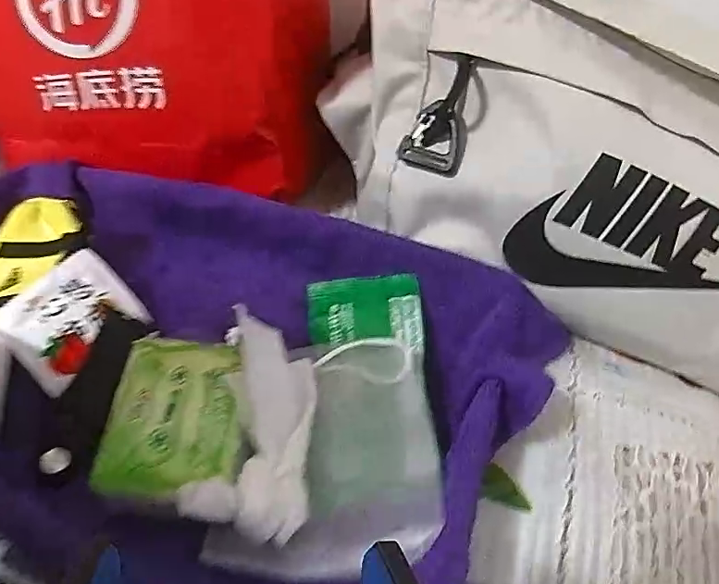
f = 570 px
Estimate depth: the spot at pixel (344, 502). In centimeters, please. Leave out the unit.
20.1

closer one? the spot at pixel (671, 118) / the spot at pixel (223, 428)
spot at pixel (223, 428)

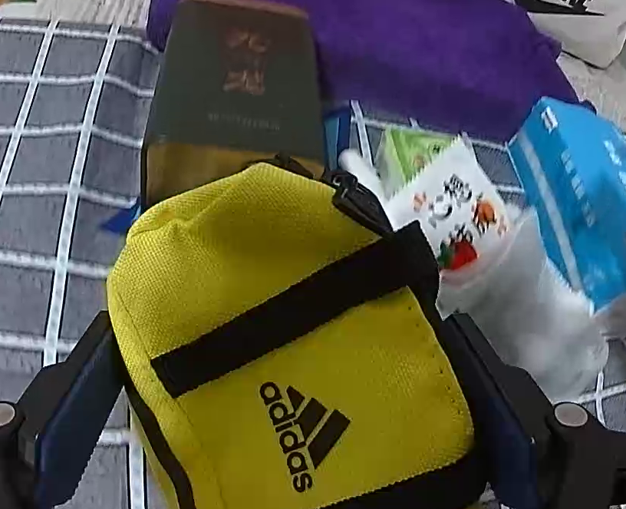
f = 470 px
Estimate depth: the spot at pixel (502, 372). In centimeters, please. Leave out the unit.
9.1

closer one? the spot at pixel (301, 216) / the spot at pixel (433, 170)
spot at pixel (301, 216)

